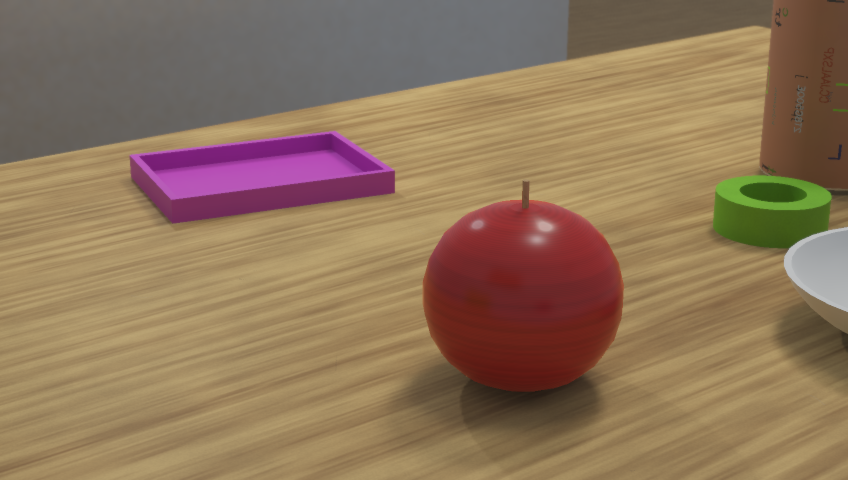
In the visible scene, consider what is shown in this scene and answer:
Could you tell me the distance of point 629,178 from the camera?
30.05 inches

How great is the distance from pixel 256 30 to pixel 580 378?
685mm

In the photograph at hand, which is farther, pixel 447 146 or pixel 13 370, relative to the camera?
pixel 447 146

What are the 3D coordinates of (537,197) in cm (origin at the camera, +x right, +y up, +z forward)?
(5.9, 2.2, 73.1)

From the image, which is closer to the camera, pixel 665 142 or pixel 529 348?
pixel 529 348

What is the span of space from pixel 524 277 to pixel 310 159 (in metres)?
0.328

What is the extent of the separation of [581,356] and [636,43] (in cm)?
388.9

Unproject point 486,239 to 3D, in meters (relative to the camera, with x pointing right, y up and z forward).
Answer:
(0.022, 0.000, 0.487)

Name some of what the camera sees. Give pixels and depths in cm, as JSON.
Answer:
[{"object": "tray", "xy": [259, 176], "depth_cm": 75.4}]

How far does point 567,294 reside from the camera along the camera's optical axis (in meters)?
0.478

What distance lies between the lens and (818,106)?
720 mm

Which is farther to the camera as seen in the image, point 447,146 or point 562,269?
point 447,146

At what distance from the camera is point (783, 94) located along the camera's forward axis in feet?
2.407

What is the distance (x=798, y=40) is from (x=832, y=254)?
6.35 inches

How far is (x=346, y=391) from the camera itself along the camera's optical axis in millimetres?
514

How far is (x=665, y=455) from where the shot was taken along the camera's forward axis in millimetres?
469

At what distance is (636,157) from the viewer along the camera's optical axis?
801mm

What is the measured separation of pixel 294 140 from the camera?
793 millimetres
